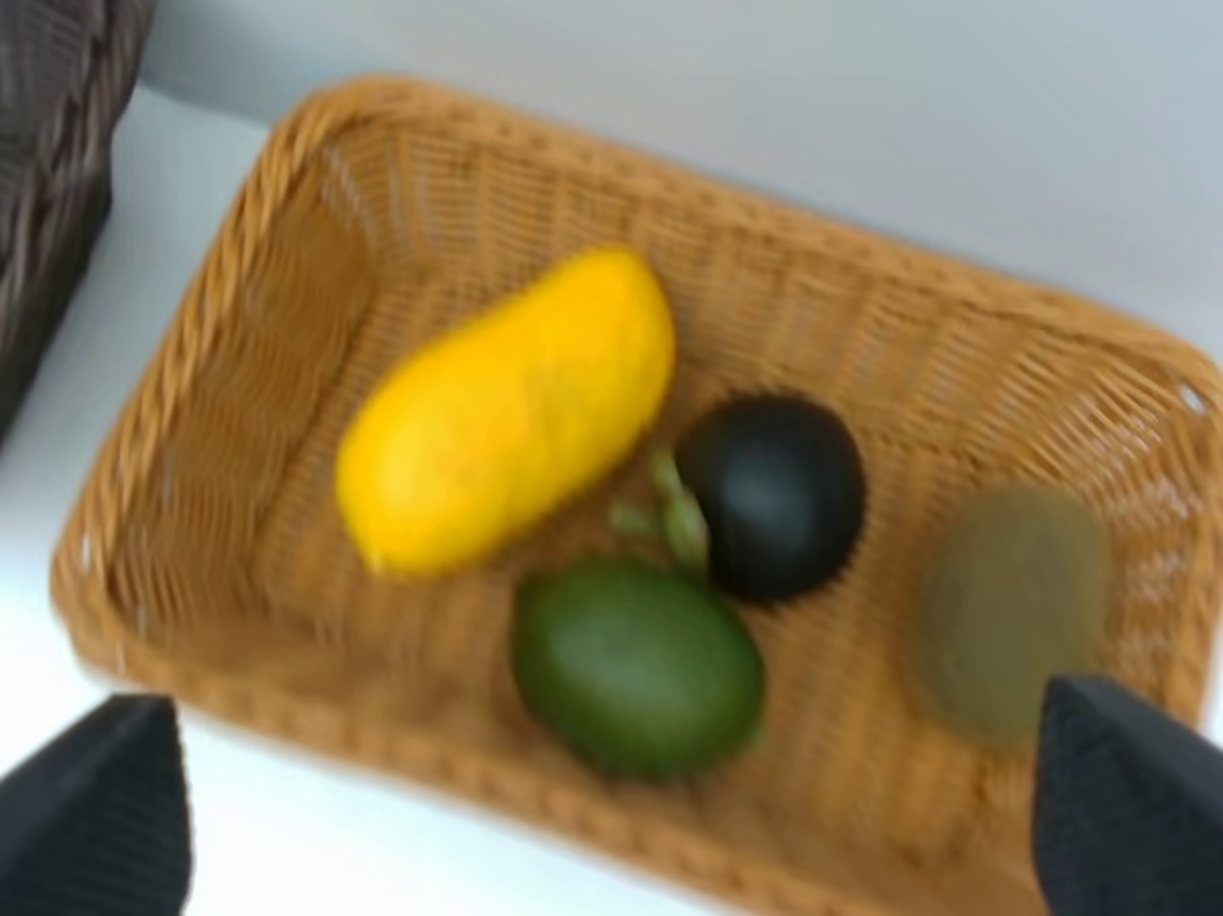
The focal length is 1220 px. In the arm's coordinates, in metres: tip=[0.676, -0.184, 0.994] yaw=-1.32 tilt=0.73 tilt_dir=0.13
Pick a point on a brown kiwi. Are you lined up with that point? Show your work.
Brown kiwi: pixel (1016, 579)
Spot straight below the gripper: (506, 817)
Error right in the picture ≈ 0.154 m
Error up in the picture ≈ 0.069 m
Picture right, in the arm's axes = (cos(yaw), sin(yaw)) = (cos(-1.32), sin(-1.32)) = (0.248, -0.969)
Picture up, in the arm's axes = (-sin(yaw), cos(yaw)) = (0.969, 0.248)
Move = error right * picture right + error up * picture up = 0.154 * (0.248, -0.969) + 0.069 * (0.969, 0.248) = (0.105, -0.132) m
Goal = tip + move = (0.676, -0.184) + (0.105, -0.132) = (0.781, -0.316) m
Length of the move = sqrt(0.105^2 + (-0.132)^2) = 0.169 m
Lined up (within 0.02 m)? 0.169 >= 0.02, so no
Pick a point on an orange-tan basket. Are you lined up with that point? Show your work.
Orange-tan basket: pixel (401, 202)
Spot straight below the gripper: (506, 817)
Error right in the picture ≈ -0.036 m
Error up in the picture ≈ 0.203 m
Picture right, in the arm's axes = (cos(yaw), sin(yaw)) = (cos(-1.32), sin(-1.32)) = (0.248, -0.969)
Picture up, in the arm's axes = (-sin(yaw), cos(yaw)) = (0.969, 0.248)
Move = error right * picture right + error up * picture up = -0.036 * (0.248, -0.969) + 0.203 * (0.969, 0.248) = (0.188, 0.085) m
Goal = tip + move = (0.676, -0.184) + (0.188, 0.085) = (0.864, -0.099) m
Length of the move = sqrt(0.188^2 + 0.085^2) = 0.206 m
Lined up (within 0.02 m)? 0.206 >= 0.02, so no
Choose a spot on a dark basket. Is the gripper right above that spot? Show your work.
Dark basket: pixel (35, 25)
Spot straight below the gripper: (506, 817)
Error right in the picture ≈ -0.151 m
Error up in the picture ≈ 0.242 m
Picture right, in the arm's axes = (cos(yaw), sin(yaw)) = (cos(-1.32), sin(-1.32)) = (0.248, -0.969)
Picture up, in the arm's axes = (-sin(yaw), cos(yaw)) = (0.969, 0.248)
Move = error right * picture right + error up * picture up = -0.151 * (0.248, -0.969) + 0.242 * (0.969, 0.248) = (0.197, 0.206) m
Goal = tip + move = (0.676, -0.184) + (0.197, 0.206) = (0.873, 0.022) m
Length of the move = sqrt(0.197^2 + 0.206^2) = 0.285 m
Lined up (within 0.02 m)? 0.285 >= 0.02, so no
